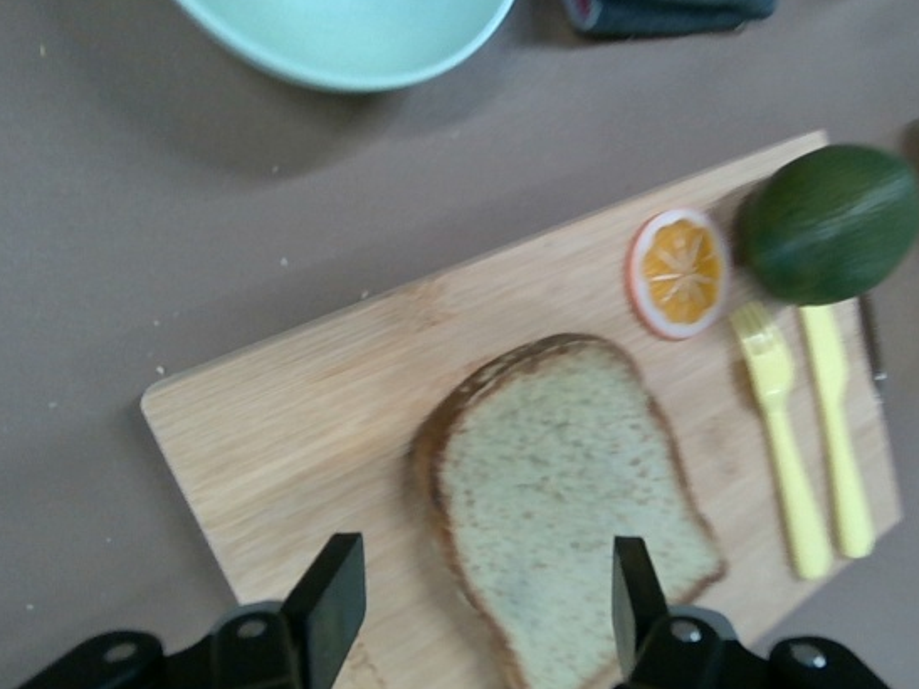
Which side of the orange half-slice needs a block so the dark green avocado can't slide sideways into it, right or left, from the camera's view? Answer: right
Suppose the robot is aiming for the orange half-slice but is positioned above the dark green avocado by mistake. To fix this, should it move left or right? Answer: left
